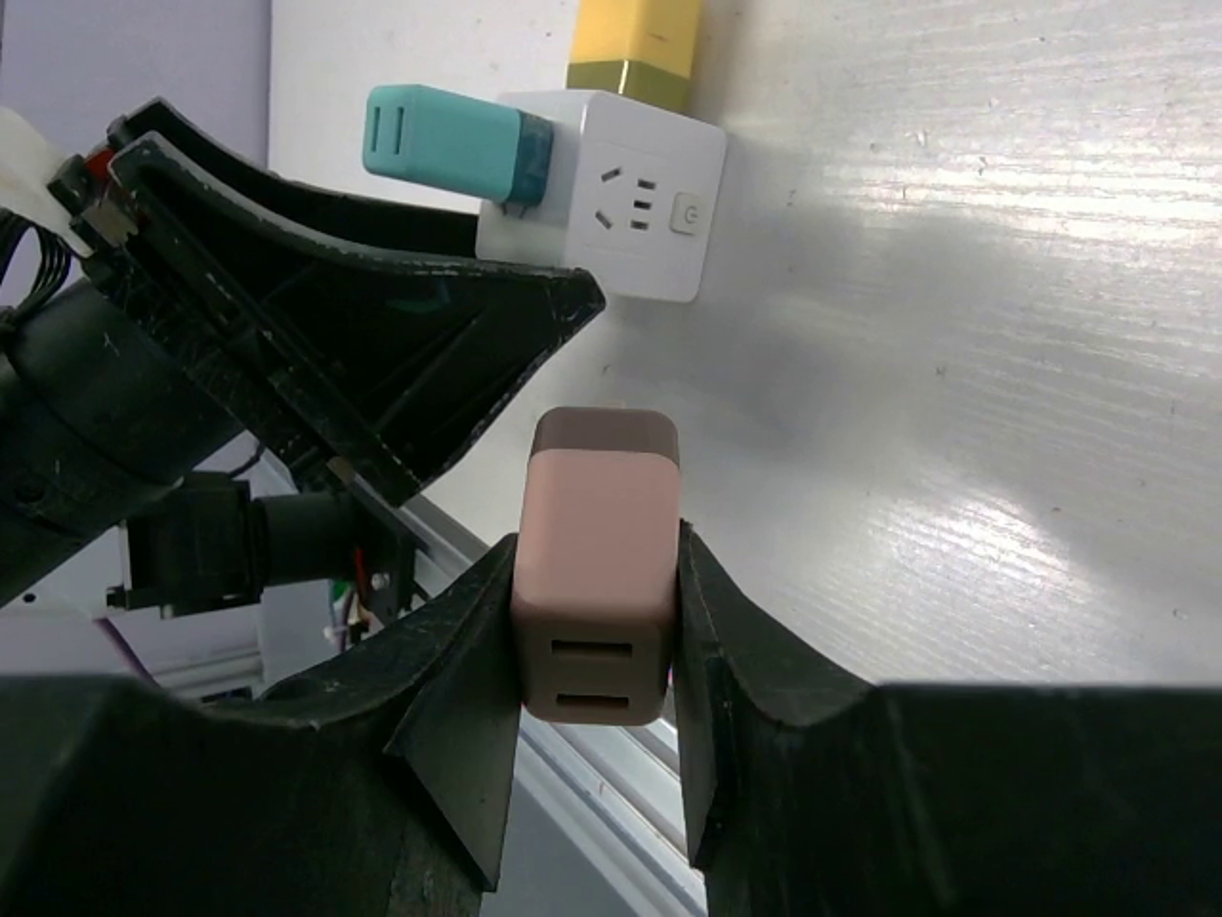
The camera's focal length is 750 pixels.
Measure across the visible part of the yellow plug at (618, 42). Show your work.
Physical span ≈ 4.2 cm
Opposite edges: (576, 35), (694, 57)
Apparent span = √((694 - 576)² + (57 - 35)²) = 120 px
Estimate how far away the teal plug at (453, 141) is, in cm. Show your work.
Physical span ≈ 5.5 cm
Opposite edges: (365, 122), (549, 163)
Apparent span = √((549 - 365)² + (163 - 122)²) = 189 px
Distance from the camera = focal length × physical span / apparent span = 750 × 5.5 / 189 = 21.8 cm
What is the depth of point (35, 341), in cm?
18.7
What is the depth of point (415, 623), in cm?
9.5
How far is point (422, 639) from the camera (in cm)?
8.9
